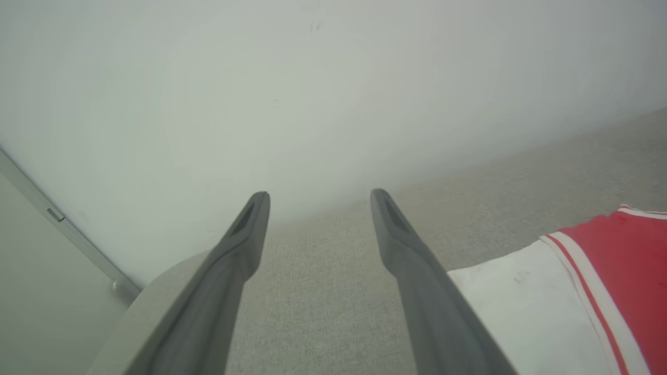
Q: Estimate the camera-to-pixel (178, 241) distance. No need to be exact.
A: 61 centimeters
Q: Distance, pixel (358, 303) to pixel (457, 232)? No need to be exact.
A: 13 centimeters
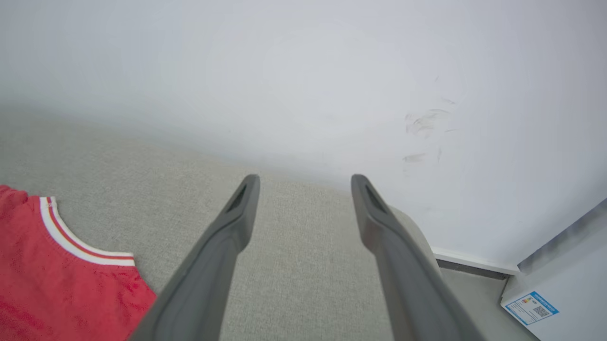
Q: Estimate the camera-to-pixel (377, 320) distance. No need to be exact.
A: 26 centimeters
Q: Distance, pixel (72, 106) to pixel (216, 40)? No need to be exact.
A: 46 centimeters
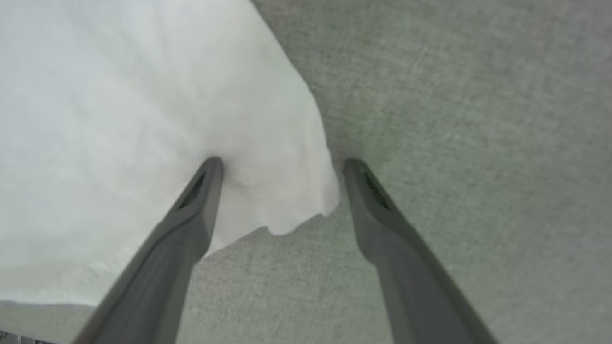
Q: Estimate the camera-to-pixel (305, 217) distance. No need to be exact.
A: 12 centimeters
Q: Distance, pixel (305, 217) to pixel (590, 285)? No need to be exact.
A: 13 centimeters
